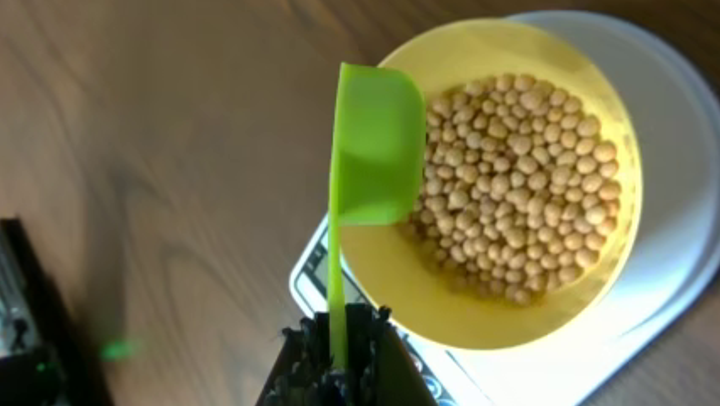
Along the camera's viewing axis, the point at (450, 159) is 23.6 cm out.
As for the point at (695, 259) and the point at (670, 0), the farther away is the point at (670, 0).
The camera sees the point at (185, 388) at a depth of 42.3 cm.
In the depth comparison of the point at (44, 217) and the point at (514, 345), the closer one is the point at (514, 345).
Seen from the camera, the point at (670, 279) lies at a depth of 20.5 cm.
